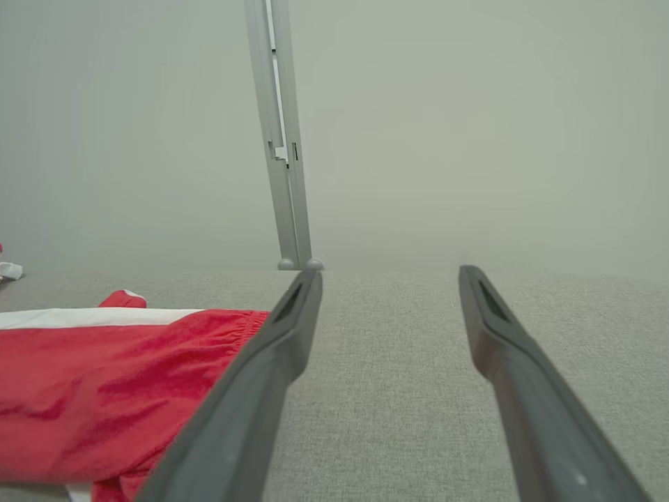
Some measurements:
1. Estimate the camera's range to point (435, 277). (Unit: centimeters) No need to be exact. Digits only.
44
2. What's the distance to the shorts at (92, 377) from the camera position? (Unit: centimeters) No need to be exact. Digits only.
23
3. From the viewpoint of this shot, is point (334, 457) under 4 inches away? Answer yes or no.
No
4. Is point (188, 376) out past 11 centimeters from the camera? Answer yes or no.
Yes
